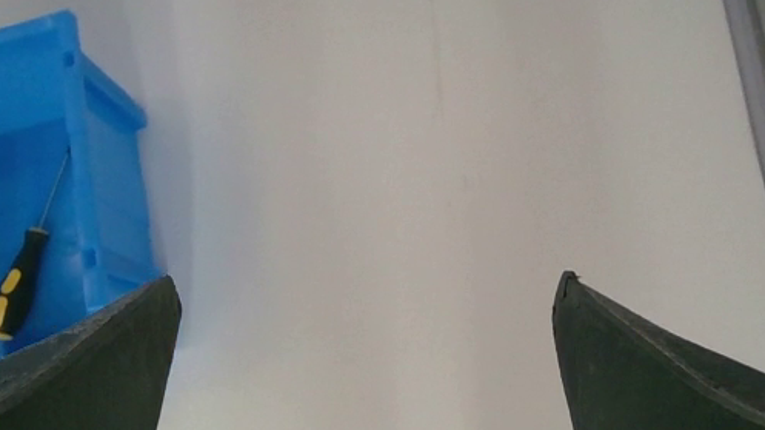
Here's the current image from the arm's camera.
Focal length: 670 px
**Question:** Is the target, the bin @ (x=113, y=179), left or right of where the fingers are?
**Answer:** Left.

**Question:** Determine how far the end effector tips are from the screwdriver @ (x=17, y=284). Roughly is fine.
**Answer:** Approx. 431 mm.

**Question:** how far forward must the claw go to be level with the bin @ (x=113, y=179)
Roughly is fine.
**Answer:** Approx. 234 mm.

